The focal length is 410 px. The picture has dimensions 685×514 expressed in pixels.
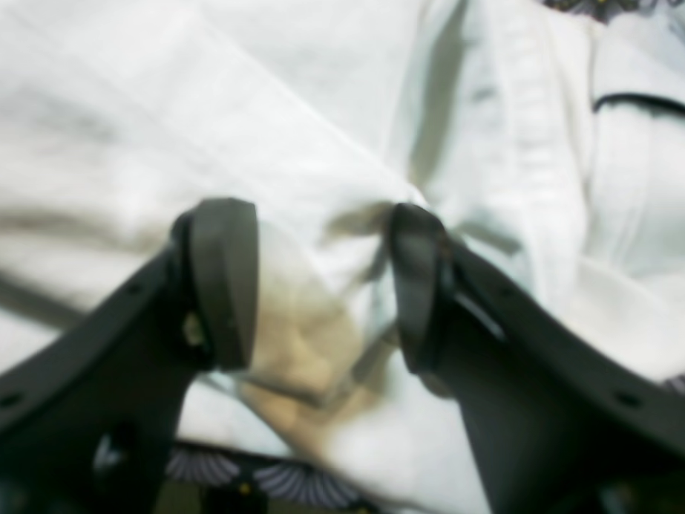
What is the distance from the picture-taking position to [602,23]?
0.431ft

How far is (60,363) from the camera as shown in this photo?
5.9 cm

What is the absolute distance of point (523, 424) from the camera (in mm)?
68

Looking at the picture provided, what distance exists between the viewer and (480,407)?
0.08 metres

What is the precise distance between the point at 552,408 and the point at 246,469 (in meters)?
0.10

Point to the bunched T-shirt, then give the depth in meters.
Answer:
[292,105], 0.124 meters

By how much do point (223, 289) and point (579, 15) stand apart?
0.14 metres

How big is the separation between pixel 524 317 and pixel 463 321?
0.01 meters

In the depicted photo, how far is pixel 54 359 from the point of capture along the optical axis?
0.196 feet

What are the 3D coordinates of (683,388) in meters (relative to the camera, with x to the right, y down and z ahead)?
(0.097, 0.038, 0.120)

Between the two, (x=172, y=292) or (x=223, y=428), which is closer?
(x=172, y=292)

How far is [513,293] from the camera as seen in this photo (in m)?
0.08

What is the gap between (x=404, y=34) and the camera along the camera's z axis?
12.6cm

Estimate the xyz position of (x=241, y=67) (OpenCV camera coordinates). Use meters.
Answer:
(-0.032, -0.059, 0.125)

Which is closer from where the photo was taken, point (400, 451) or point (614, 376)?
point (614, 376)

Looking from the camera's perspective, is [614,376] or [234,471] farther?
[234,471]

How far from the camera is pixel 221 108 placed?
12.4 cm
